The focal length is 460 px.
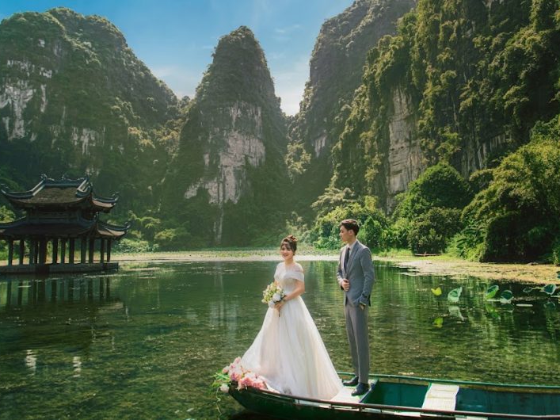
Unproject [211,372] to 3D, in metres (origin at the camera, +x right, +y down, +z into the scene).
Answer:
(-0.95, 2.26, 6.49)

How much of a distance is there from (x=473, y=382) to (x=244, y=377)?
7.14 ft

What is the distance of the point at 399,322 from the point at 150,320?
5910 millimetres

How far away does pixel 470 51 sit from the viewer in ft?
169

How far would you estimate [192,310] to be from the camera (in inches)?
511

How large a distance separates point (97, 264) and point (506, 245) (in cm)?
2639

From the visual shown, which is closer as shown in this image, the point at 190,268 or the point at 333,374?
the point at 333,374

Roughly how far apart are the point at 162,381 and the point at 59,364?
2132mm

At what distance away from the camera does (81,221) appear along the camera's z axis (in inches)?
1170

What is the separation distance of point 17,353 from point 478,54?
5272cm

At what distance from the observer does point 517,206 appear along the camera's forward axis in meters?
26.1

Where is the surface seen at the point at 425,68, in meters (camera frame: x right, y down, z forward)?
(19.40, -18.78, 61.31)

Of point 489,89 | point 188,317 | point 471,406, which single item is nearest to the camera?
point 471,406

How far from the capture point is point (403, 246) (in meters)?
48.0

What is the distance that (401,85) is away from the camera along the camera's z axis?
6921 centimetres

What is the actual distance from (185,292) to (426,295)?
344 inches

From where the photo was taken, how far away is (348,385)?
16.4 ft

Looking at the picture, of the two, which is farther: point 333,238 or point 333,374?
point 333,238

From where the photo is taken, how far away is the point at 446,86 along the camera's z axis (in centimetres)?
5415

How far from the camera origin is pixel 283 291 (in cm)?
500

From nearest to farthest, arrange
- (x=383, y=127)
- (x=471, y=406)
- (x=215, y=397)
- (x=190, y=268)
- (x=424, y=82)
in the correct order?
(x=471, y=406), (x=215, y=397), (x=190, y=268), (x=424, y=82), (x=383, y=127)

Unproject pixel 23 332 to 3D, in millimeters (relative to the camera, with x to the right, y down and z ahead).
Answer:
(-5475, 2616, 9999)

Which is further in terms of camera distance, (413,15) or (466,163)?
(413,15)
